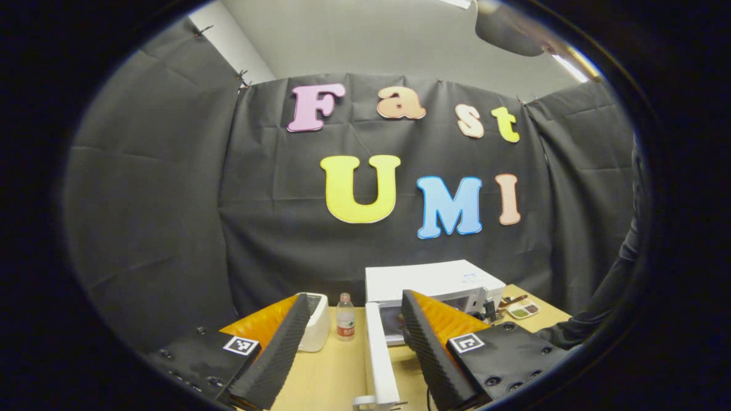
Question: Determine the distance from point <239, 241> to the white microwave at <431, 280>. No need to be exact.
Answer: 0.83 m

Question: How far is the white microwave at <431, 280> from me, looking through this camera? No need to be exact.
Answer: 0.57 m

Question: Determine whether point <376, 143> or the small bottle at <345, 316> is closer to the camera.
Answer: The small bottle at <345, 316>

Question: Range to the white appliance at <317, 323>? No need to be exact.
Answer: 0.46 m

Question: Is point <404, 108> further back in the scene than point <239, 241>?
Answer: Yes

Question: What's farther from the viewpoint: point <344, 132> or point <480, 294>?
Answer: Point <344, 132>

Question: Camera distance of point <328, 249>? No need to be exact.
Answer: 0.81 m

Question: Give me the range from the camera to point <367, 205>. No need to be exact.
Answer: 0.85 m

